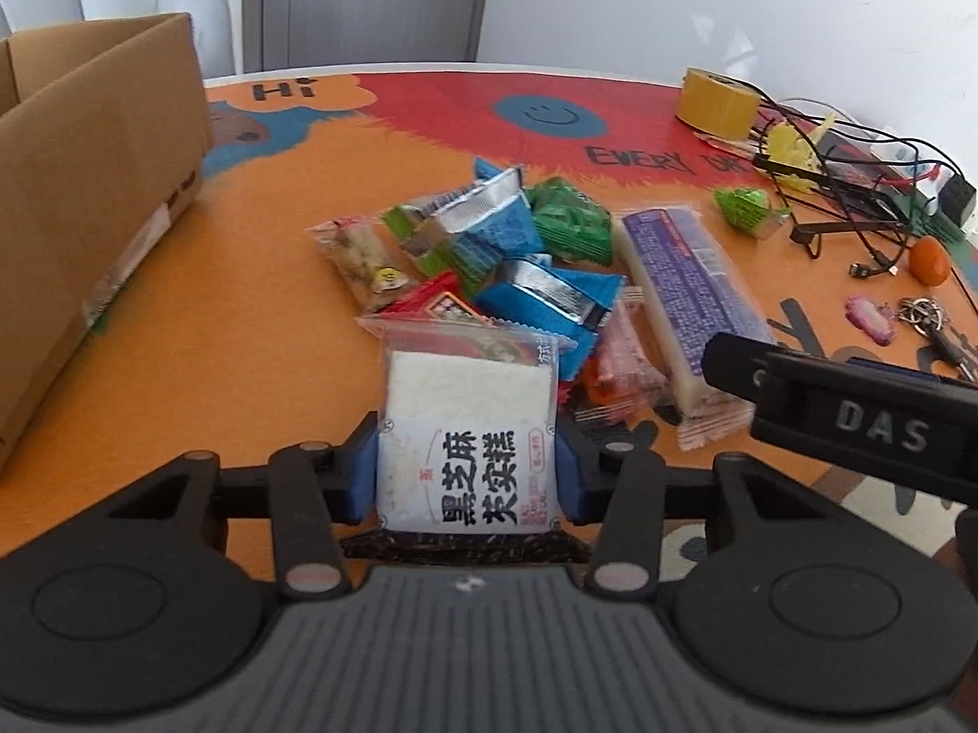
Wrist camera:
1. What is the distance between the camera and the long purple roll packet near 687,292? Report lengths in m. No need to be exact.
0.21 meters.
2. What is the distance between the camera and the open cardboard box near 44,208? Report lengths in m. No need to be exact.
0.13 meters.
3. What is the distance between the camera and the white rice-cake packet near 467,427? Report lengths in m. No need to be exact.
0.13 meters.
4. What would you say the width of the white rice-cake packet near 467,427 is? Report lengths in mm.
44 millimeters.
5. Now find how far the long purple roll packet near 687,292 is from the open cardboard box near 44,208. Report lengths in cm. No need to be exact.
24 centimeters.
